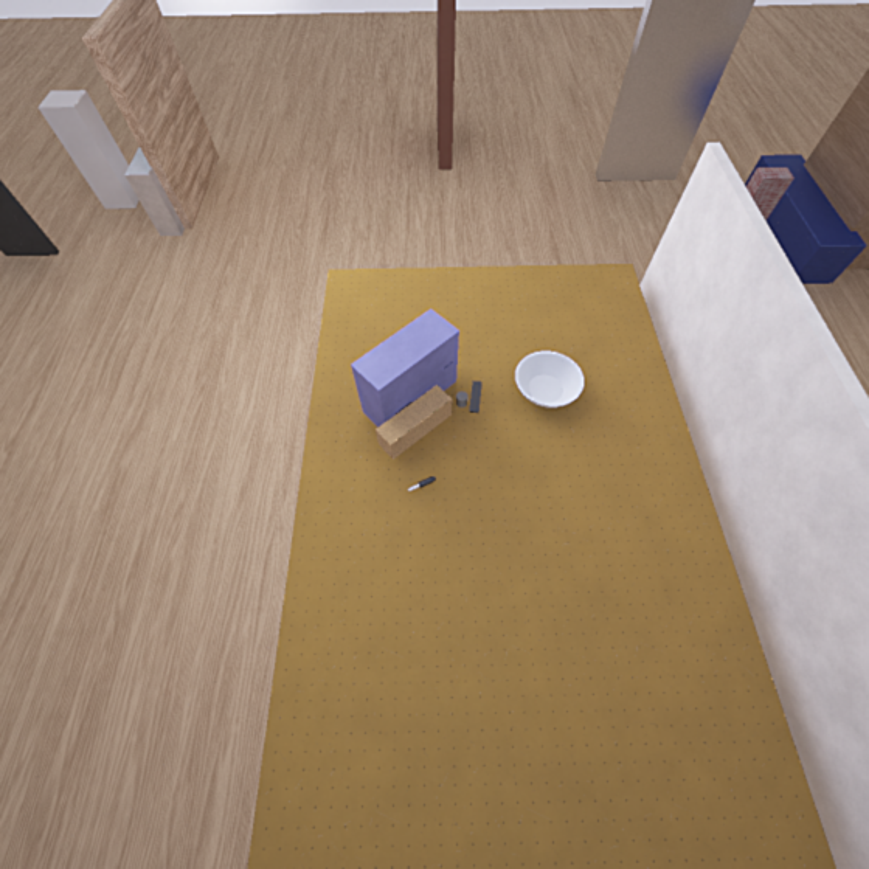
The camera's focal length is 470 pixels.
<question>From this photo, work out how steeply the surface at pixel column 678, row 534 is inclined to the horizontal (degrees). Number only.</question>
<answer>0</answer>
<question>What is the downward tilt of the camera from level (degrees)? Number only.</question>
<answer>60</answer>
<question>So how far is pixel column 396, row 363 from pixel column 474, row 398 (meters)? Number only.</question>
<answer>0.18</answer>
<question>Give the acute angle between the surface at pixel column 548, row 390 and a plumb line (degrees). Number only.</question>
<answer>90</answer>
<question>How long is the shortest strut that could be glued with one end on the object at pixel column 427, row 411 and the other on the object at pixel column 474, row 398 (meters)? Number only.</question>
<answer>0.03</answer>
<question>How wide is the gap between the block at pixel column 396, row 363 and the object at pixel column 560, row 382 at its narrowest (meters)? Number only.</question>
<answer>0.10</answer>
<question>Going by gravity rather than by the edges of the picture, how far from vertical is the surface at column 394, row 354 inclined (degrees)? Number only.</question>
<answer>90</answer>
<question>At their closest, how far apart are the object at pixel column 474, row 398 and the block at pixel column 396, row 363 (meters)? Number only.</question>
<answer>0.03</answer>
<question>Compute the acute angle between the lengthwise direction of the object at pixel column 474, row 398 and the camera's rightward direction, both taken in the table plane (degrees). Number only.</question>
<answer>82</answer>
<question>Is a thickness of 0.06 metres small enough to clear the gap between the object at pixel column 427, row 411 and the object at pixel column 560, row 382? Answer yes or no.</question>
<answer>yes</answer>
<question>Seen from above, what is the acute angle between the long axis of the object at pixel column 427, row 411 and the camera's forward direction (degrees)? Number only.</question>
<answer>49</answer>
